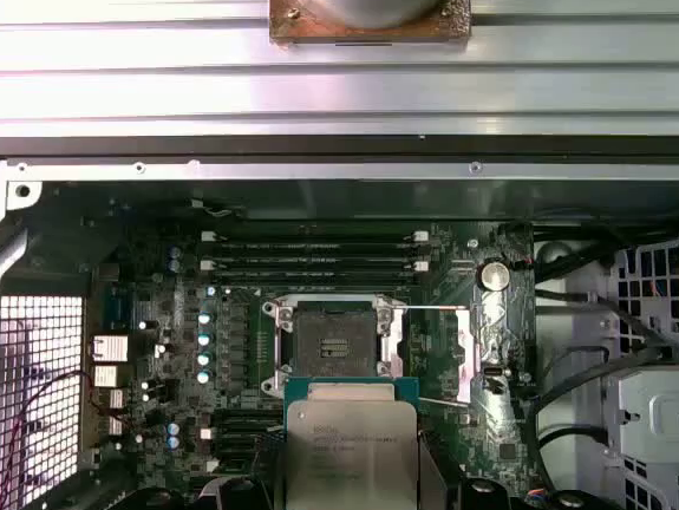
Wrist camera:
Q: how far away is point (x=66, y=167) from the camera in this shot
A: around 19.1 cm
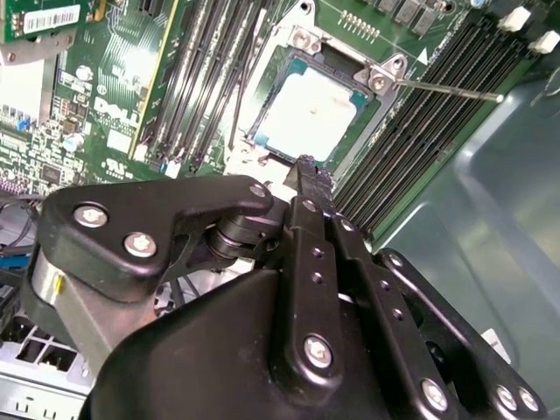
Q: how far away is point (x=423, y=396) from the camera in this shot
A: around 6.3 cm
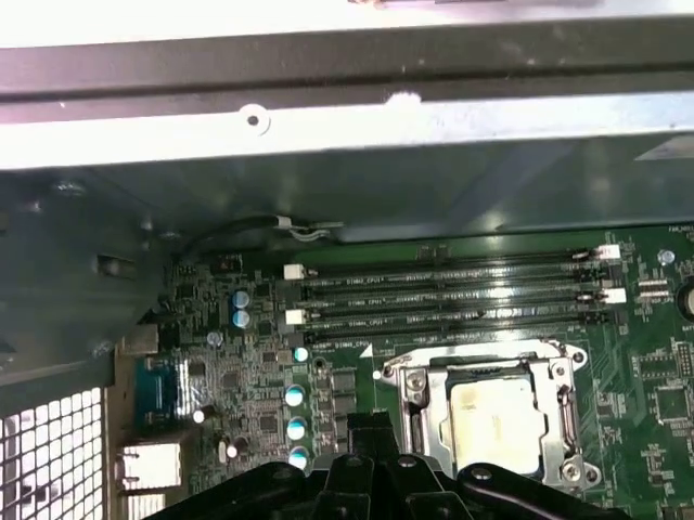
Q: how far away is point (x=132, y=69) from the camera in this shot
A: around 6.4 cm
